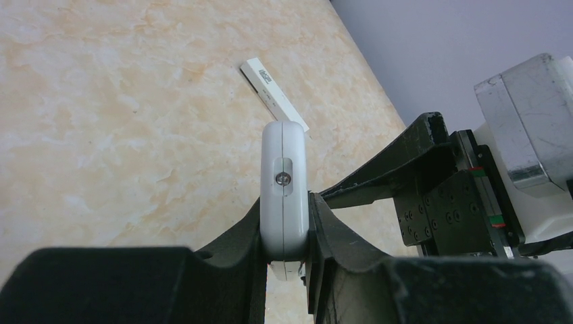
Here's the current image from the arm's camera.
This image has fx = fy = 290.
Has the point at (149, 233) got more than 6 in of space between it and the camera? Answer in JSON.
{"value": true}

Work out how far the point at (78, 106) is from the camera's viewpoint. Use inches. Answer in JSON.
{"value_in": 12.5}

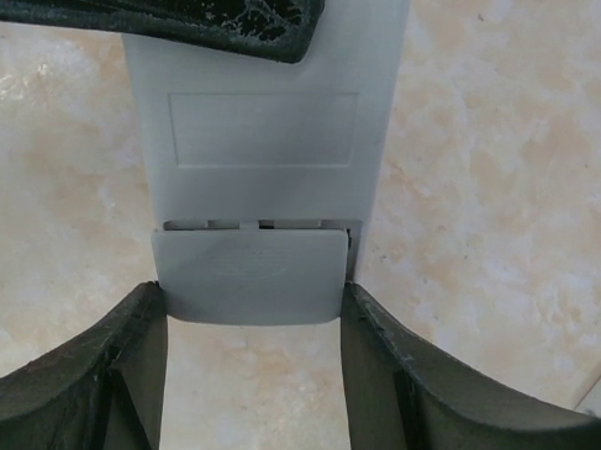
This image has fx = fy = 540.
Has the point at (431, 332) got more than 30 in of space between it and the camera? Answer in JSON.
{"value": false}

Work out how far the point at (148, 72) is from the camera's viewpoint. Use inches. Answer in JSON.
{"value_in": 3.9}

